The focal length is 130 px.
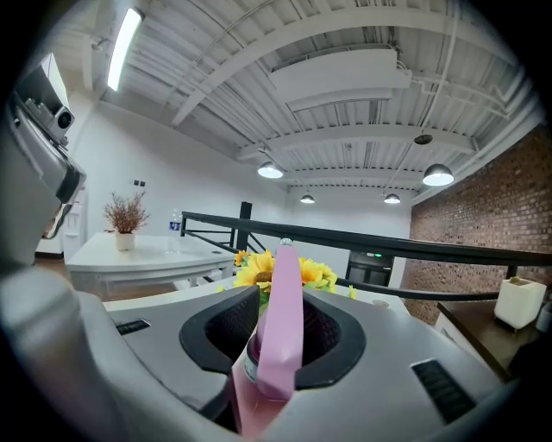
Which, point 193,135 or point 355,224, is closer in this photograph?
point 193,135

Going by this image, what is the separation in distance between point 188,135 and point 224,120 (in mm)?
924

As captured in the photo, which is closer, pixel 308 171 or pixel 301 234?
pixel 301 234

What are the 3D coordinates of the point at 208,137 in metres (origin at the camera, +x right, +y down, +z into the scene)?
(-1.706, -2.064, 2.737)

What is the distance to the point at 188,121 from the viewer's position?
225.4 cm

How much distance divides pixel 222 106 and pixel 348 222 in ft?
16.931

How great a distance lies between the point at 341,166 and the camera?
11.609ft

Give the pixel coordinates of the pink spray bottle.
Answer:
[281, 302]

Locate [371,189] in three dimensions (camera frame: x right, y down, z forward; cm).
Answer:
(364.5, -117.0, 429.8)

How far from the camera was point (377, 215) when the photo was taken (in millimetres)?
4127

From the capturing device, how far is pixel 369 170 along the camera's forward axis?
3229 mm

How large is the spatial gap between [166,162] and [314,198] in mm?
5056

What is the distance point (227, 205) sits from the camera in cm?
344.5

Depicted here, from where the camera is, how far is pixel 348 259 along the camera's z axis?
461.2 centimetres

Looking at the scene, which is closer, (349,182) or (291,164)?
(291,164)

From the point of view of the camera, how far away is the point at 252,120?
232.6 centimetres

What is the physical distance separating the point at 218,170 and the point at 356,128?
128.45 inches

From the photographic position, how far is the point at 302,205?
554.4 centimetres
